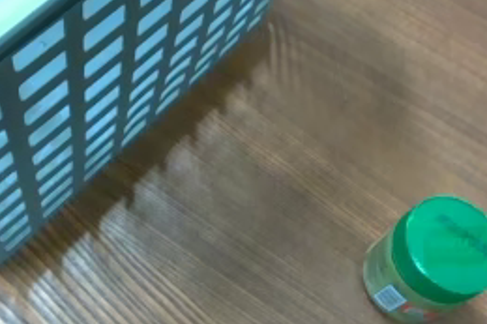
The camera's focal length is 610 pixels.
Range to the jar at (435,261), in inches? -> 14.7 in
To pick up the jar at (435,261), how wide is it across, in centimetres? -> 6.2 cm
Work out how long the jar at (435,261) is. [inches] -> 3.8 in
